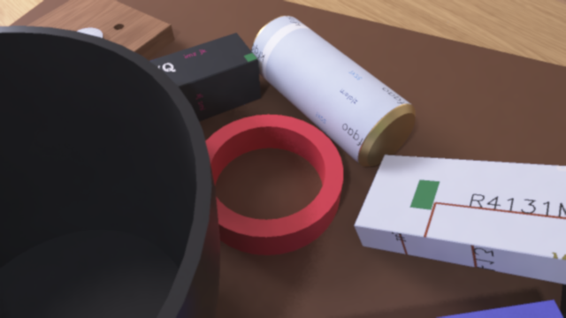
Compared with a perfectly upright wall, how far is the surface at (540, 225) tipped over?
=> 67°.
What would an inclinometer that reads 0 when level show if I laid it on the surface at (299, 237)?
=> 90°.
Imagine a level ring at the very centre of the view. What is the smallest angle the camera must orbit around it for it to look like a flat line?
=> 52°.
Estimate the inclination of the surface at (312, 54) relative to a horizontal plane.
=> 12°.
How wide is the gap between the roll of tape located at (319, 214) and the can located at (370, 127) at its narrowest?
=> 0.4 centimeters.
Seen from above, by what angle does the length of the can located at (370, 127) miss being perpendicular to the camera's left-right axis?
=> 37°.
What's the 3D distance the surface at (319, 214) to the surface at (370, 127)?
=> 6.5 centimeters.
